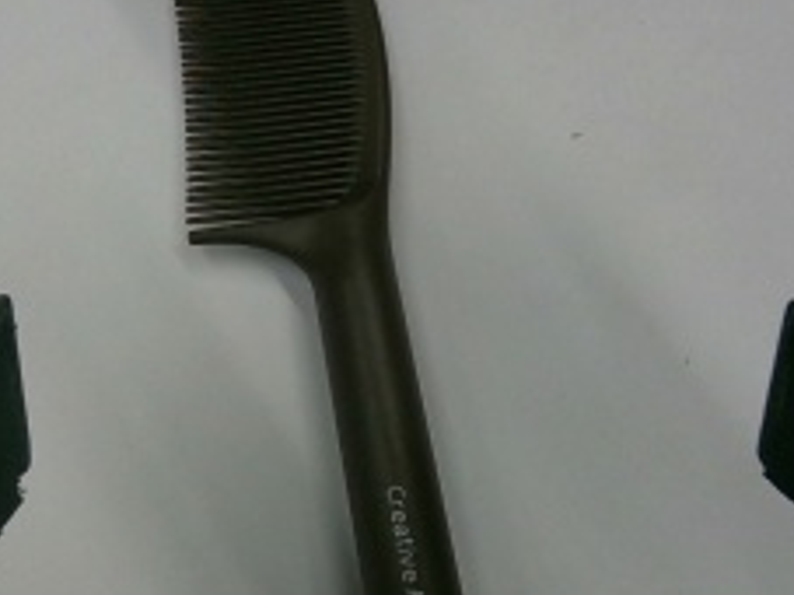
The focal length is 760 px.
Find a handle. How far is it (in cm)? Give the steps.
Location: (403, 540)
Edges: (347, 475), (430, 460)
Span in the image = sqrt((430 - 347)^2 + (475 - 460)^2) = 84 px
True span: about 1.7 cm
Distance = focal length * true span / span in the image = 760 * 1.7 / 84 = 15.4 cm
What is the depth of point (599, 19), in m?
0.212
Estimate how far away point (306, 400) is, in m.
0.168
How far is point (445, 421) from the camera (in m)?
0.171
